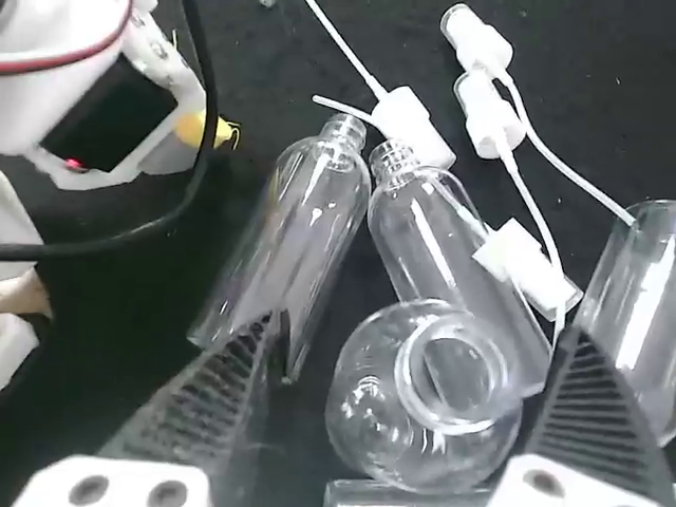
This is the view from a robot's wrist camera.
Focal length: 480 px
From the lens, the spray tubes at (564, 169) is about 8.9 in away.
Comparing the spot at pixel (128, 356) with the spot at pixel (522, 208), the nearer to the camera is the spot at pixel (128, 356).
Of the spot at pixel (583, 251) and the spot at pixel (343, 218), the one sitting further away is the spot at pixel (583, 251).
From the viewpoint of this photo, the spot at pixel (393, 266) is 7.1 in away.
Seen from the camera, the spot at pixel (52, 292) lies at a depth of 7.4 in.
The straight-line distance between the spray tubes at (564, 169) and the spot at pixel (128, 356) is 8.1 in.
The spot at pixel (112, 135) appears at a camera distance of 5.0 in.
